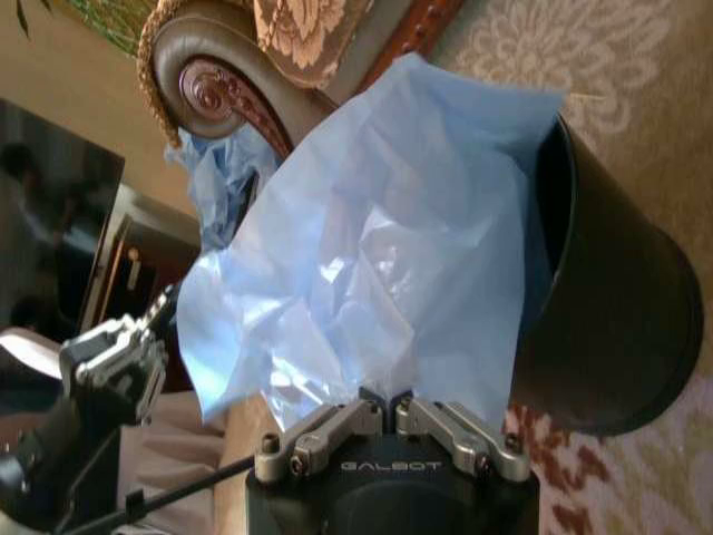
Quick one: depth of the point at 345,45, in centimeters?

75.2 cm

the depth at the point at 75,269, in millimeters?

2047 mm

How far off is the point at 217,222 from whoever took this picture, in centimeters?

144.8 cm

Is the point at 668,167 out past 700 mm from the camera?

No

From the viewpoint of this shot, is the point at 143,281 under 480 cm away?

Yes

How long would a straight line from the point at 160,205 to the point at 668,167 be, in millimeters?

2471 mm

